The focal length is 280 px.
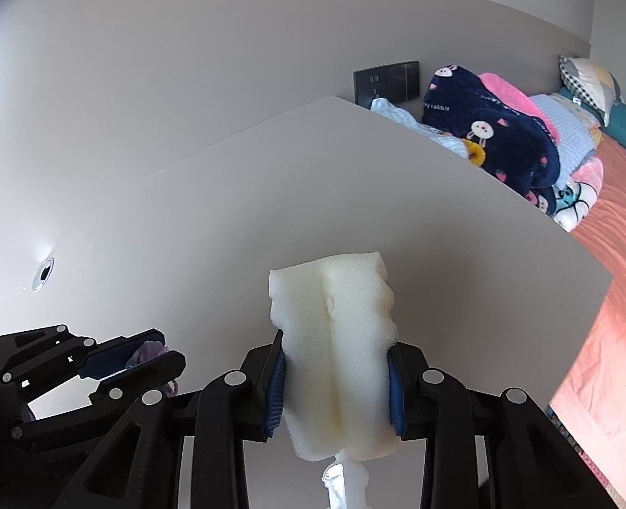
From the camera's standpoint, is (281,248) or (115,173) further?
(115,173)

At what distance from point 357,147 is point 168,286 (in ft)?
0.86

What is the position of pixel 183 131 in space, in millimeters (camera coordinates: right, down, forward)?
(-195, -179, 361)

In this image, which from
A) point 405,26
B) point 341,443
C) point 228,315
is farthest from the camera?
point 405,26

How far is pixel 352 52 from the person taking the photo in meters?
0.40

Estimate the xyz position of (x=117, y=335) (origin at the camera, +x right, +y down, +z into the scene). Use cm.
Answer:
(-18.8, 7.6, 21.5)

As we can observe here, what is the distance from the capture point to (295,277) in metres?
0.12

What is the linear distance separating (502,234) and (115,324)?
37.7 cm

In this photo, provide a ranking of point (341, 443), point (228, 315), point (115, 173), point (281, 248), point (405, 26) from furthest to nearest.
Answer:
point (405, 26)
point (115, 173)
point (281, 248)
point (228, 315)
point (341, 443)

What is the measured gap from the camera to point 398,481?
12.3 cm

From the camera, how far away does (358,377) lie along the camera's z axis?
90 millimetres

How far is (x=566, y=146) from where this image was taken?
1.582ft

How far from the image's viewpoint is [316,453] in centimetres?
8.8

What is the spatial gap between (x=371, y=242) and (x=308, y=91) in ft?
1.08

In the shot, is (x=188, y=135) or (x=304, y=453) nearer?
(x=304, y=453)

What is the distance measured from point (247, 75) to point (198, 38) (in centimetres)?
9.9

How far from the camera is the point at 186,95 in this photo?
1.073 ft

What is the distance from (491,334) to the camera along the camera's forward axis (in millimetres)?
167

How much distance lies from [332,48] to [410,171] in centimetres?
28.2

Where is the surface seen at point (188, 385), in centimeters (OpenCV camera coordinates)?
(-9.4, 9.6, 18.0)

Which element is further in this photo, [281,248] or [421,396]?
[281,248]

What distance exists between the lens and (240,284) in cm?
23.0
